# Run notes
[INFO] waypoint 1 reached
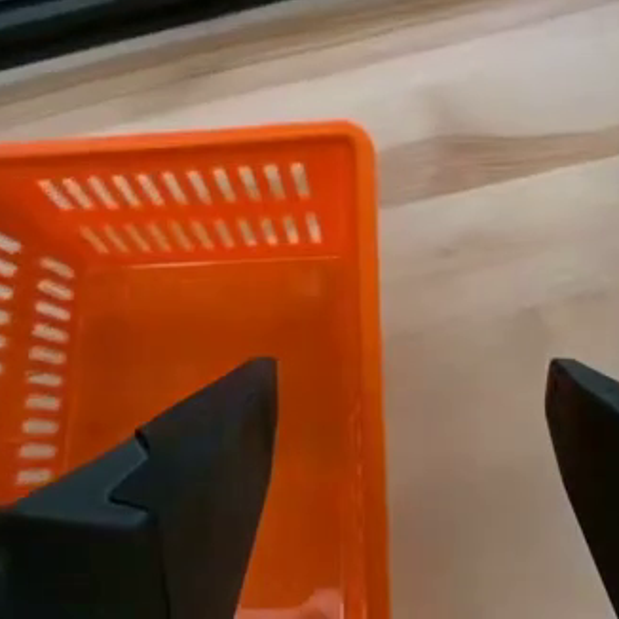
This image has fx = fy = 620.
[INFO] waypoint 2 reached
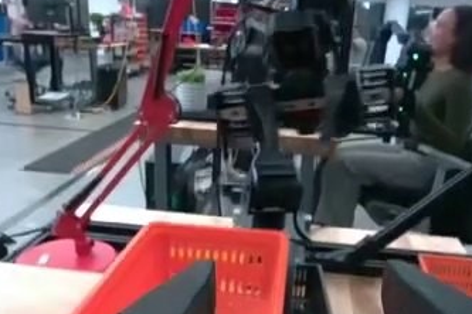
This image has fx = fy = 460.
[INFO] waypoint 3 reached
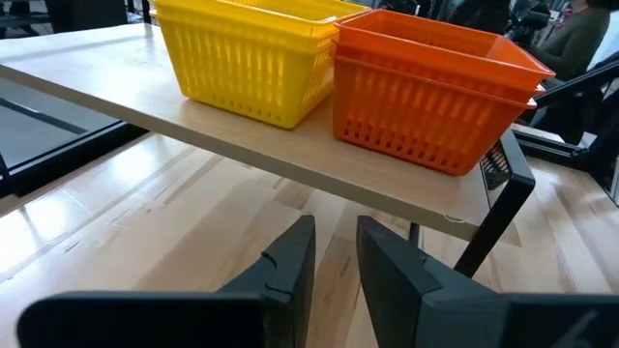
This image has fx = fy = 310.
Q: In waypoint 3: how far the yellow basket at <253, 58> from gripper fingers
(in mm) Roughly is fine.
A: Around 131 mm to the yellow basket at <253, 58>.
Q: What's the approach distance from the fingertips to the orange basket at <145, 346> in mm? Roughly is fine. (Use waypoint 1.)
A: About 83 mm, forward only.
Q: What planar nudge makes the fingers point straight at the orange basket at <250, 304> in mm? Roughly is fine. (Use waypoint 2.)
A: Translate 23 mm left and 151 mm down.
